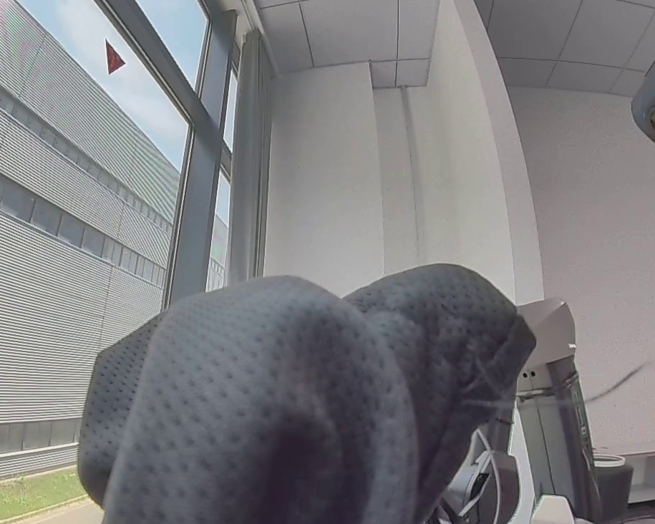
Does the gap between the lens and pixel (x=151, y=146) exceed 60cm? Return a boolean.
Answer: True
